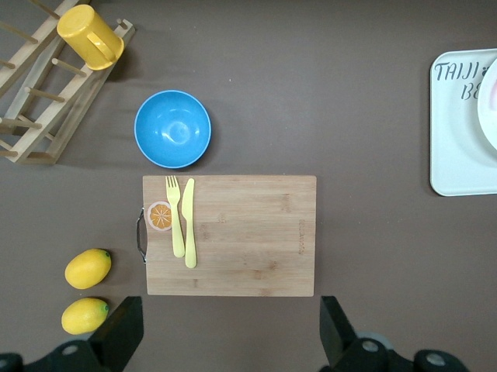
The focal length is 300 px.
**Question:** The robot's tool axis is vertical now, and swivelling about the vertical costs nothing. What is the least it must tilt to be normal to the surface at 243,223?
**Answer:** 1°

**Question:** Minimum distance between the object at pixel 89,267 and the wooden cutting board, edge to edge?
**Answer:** 63 millimeters

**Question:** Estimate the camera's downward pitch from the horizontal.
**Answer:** 85°

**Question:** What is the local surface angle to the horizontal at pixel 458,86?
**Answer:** 1°

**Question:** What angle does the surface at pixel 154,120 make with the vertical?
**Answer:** 51°

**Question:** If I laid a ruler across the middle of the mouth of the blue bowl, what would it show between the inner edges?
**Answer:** 124 millimeters

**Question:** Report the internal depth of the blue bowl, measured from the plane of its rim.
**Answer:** 37 millimeters

